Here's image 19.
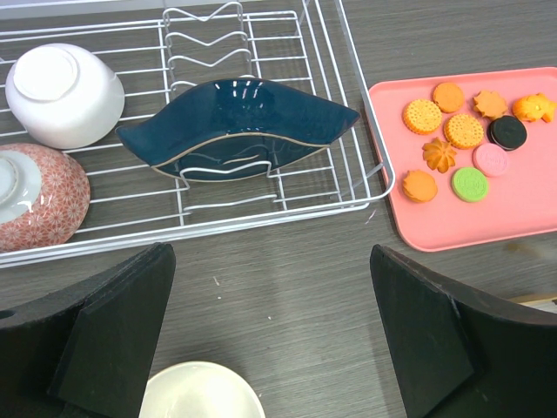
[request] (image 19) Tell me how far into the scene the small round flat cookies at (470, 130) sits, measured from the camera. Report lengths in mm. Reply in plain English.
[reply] 421 mm.
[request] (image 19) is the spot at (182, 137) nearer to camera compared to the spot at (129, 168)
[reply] Yes
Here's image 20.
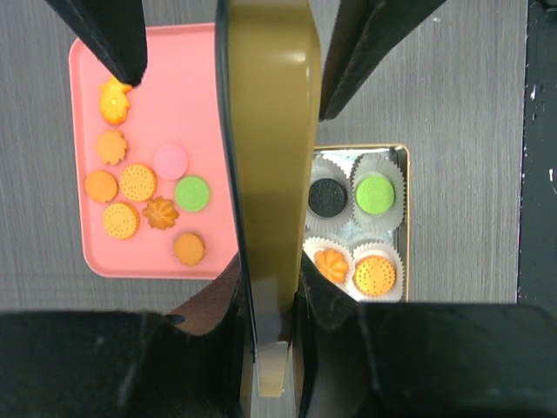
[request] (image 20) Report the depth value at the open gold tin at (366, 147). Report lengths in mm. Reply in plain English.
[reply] The open gold tin at (366, 147) sits about 389 mm away.
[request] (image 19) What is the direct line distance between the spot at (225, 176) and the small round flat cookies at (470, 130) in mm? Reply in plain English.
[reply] Around 310 mm, point to point.
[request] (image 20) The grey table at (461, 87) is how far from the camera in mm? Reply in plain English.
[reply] Around 389 mm.
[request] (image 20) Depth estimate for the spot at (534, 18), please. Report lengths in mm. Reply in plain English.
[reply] I'd say 374 mm.
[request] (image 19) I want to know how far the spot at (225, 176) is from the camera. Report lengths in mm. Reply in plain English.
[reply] 332 mm or so.
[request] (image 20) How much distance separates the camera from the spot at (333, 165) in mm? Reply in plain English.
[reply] About 398 mm.
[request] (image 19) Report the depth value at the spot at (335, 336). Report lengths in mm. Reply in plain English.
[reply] Somewhere near 349 mm.
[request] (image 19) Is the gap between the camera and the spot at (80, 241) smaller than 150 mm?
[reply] No
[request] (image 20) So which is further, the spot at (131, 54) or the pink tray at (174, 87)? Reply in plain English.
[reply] That's the pink tray at (174, 87).
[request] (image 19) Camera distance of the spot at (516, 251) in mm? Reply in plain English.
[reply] Roughly 395 mm from the viewpoint.
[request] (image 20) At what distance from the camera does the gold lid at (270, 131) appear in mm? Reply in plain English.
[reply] The depth is 53 mm.
